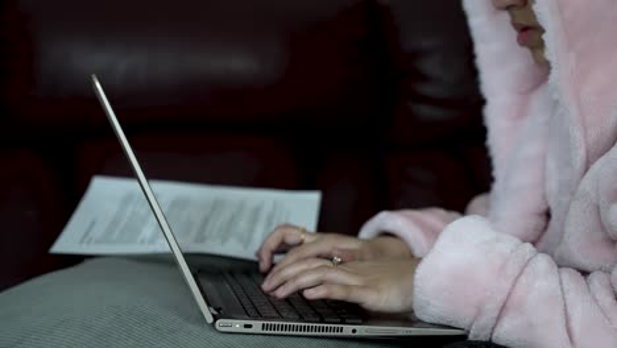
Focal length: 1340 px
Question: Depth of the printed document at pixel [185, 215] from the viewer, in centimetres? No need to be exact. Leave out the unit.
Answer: 147

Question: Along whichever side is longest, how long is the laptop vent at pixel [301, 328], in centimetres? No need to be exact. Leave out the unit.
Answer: 6

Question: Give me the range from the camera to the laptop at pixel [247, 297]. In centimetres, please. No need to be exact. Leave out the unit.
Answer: 114

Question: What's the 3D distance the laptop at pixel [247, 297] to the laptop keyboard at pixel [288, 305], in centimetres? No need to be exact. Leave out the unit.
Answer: 4

